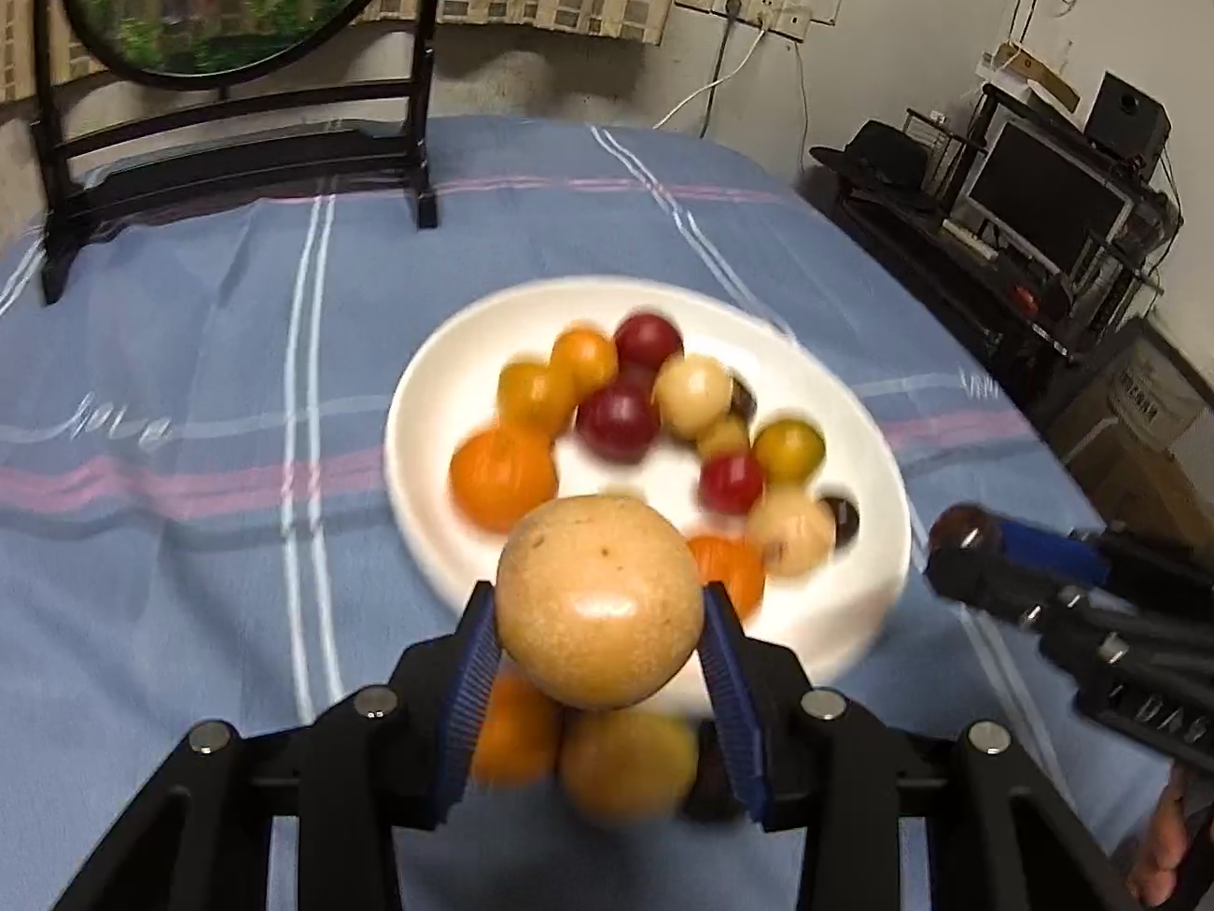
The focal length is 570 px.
how wide would u say the tan round fruit at (x=599, y=581) is
A. 2.2 cm B. 4.1 cm C. 0.6 cm D. 1.2 cm
B.
please estimate depth for the white plate
A. 14.6 cm B. 9.1 cm C. 23.3 cm
C.
Determine whether the tan round fruit at (x=599, y=581) or the monitor at (x=1040, y=194) is closer to the camera.
A. the monitor B. the tan round fruit
B.
